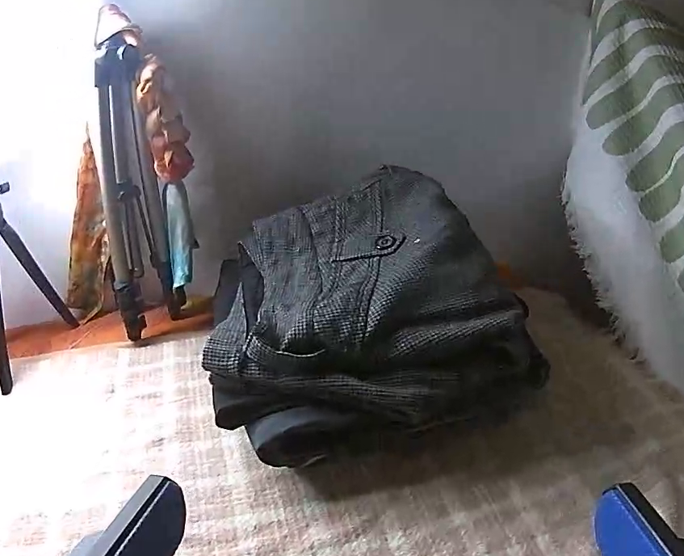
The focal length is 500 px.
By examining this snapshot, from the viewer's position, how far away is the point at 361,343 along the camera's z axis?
321mm

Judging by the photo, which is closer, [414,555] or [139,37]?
[414,555]

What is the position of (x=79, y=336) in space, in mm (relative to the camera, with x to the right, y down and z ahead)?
(-293, 58, 492)

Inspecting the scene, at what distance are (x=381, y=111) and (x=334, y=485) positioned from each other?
0.39 meters

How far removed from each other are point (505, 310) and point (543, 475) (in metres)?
0.13

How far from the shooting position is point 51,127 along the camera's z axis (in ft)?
1.39

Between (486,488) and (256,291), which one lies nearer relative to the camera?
(486,488)

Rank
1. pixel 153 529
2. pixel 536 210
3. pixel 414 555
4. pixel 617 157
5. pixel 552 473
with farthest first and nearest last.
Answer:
1. pixel 536 210
2. pixel 617 157
3. pixel 552 473
4. pixel 414 555
5. pixel 153 529

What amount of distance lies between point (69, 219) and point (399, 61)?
0.40m

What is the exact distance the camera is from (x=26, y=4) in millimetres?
322

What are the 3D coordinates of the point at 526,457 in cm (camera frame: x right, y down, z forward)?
(14.5, 14.1, 35.3)

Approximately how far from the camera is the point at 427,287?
347mm

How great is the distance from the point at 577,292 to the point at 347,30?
48.1 cm

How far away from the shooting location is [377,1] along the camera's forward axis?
1.548 ft

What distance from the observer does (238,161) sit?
51.8cm

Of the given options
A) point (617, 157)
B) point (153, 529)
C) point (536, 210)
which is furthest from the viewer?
point (536, 210)

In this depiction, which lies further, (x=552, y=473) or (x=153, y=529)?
(x=552, y=473)

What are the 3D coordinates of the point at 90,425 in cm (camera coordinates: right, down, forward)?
(-22.1, 12.1, 37.6)

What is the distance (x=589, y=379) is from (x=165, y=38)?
1.776 feet

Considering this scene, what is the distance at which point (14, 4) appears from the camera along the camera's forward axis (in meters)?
0.32

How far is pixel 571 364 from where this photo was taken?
1.508 ft

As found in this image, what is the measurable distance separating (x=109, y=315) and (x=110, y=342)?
0.06 metres

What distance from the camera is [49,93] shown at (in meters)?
0.37
